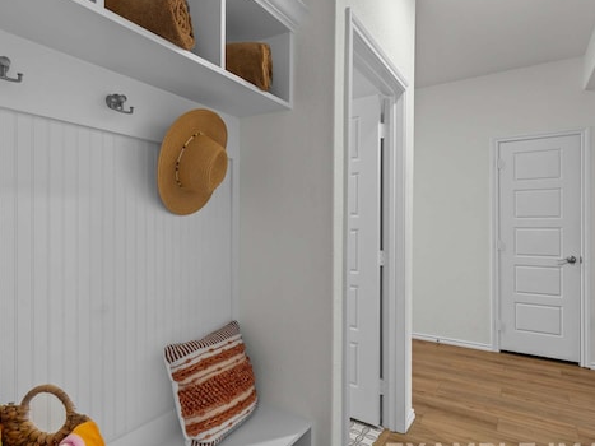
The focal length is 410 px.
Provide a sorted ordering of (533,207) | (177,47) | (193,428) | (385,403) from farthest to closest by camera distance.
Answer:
(533,207), (385,403), (193,428), (177,47)

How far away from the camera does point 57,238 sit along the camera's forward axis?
40.8 inches

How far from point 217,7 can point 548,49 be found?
3.32 metres

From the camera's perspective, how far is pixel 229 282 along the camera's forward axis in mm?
1679

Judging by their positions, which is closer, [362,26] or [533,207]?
[362,26]

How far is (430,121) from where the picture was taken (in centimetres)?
428

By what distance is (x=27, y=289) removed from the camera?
97cm

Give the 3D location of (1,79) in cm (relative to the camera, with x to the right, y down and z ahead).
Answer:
(-68, -33, 89)

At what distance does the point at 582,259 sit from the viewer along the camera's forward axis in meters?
3.63

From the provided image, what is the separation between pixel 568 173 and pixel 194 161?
3.61 meters

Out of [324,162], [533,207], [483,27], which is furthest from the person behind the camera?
[533,207]

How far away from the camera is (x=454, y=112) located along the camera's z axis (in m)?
4.15

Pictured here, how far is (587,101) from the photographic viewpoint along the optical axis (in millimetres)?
3593

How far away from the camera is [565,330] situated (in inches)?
146

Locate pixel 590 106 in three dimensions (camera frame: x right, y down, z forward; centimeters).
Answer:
(246, -98, 359)

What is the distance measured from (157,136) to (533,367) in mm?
3674

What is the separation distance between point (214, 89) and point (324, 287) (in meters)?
0.80

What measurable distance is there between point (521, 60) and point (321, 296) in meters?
3.31

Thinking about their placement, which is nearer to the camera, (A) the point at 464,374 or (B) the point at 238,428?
(B) the point at 238,428

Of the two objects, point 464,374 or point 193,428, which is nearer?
point 193,428

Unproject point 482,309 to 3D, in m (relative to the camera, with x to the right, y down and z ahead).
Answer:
(1.77, 0.83, 4.02)

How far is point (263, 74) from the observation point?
141 cm

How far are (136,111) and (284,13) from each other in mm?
663
